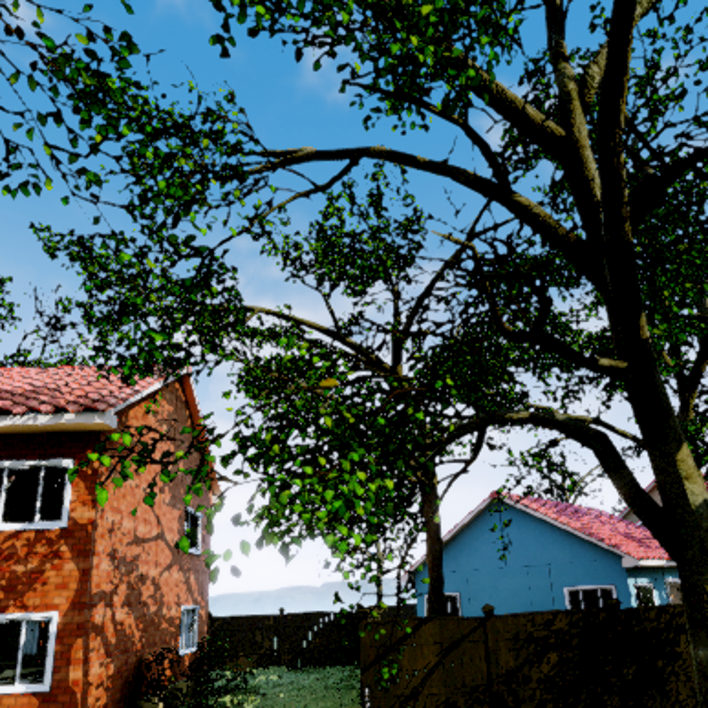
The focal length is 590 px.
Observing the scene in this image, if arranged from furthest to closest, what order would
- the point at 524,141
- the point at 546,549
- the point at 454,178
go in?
the point at 546,549
the point at 524,141
the point at 454,178

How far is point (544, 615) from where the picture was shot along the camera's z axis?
40.8 ft

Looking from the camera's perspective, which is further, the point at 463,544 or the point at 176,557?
the point at 463,544

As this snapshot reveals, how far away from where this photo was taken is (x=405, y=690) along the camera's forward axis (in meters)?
11.9

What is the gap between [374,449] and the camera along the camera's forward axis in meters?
6.48

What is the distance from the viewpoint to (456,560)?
25523 millimetres

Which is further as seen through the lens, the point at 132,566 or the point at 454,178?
the point at 132,566

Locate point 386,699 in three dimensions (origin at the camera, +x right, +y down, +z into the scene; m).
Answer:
(0.72, 7.48, 11.83)

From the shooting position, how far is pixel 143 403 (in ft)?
49.6

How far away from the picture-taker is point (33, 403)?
12.7m

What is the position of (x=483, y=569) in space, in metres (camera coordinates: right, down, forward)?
(5.70, 9.51, 24.43)

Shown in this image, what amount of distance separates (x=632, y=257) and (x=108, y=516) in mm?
11371

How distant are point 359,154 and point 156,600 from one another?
12.2 metres

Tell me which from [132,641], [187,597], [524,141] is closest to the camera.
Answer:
[132,641]

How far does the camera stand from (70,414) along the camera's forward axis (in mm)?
11958

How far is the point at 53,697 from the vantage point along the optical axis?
10407 mm

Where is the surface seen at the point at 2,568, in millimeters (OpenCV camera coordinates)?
(-6876, 4264, 11349)

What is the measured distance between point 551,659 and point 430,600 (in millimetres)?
4280

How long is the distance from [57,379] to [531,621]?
13072 millimetres

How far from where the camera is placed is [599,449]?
6.65 metres

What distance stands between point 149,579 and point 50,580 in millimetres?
3623

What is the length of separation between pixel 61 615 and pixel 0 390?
604cm

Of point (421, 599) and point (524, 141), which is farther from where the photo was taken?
point (421, 599)
